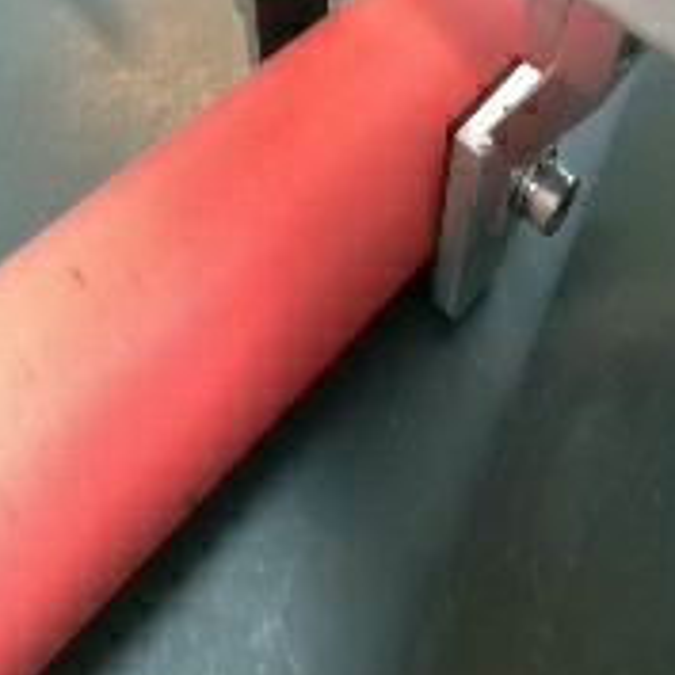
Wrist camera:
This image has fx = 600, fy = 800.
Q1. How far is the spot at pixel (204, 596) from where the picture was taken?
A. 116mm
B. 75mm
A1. A

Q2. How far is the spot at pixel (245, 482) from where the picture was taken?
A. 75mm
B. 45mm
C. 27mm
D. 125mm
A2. D

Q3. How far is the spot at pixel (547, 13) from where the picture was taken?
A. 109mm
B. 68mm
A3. A

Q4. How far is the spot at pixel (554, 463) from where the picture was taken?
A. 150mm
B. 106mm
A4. B

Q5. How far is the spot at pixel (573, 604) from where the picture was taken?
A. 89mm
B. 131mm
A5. A

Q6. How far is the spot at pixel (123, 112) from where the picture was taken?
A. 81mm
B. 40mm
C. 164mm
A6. C

